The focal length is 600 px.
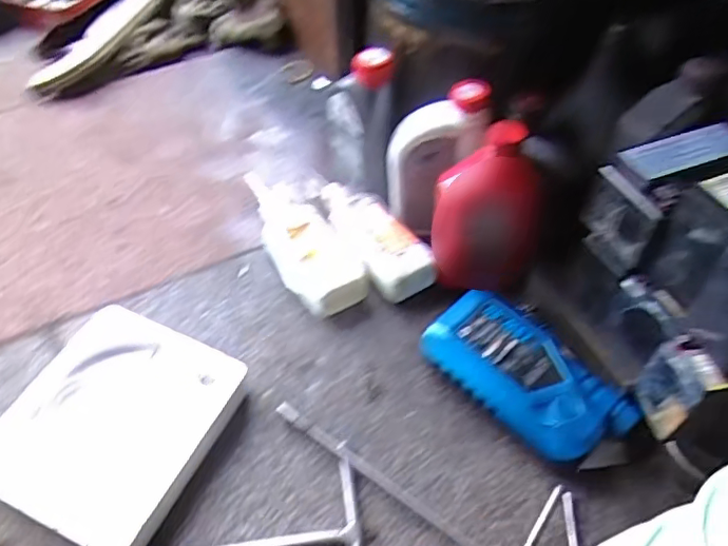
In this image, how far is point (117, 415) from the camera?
0.667 meters

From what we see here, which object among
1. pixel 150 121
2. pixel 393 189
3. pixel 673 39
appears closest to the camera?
pixel 673 39

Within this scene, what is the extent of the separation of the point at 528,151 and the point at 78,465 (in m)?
0.607

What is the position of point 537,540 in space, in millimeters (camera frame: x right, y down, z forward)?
(176, 271, 605)

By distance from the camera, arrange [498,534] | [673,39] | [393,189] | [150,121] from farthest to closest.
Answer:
[150,121]
[393,189]
[673,39]
[498,534]

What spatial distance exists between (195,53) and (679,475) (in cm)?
113.7

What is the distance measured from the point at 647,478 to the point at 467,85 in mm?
489

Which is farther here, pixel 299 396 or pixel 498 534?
pixel 299 396

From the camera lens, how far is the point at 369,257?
0.785 metres

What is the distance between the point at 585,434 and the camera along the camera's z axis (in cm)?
62.8

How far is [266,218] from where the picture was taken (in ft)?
2.850

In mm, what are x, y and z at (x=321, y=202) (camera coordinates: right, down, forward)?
(-63, -104, 883)

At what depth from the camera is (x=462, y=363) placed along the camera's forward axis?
68.6cm

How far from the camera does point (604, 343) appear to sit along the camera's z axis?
729 millimetres

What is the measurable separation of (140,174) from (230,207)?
18.3 centimetres

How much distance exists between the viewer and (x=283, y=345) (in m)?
0.758

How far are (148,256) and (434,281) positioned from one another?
1.316 ft

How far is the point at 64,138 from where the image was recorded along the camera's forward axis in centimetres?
105.5

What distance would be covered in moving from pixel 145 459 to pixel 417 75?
54.3cm

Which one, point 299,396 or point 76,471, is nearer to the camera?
point 76,471

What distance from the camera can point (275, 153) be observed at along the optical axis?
3.300 feet

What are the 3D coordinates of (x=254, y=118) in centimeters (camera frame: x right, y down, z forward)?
(-19.6, -27.8, 107.3)
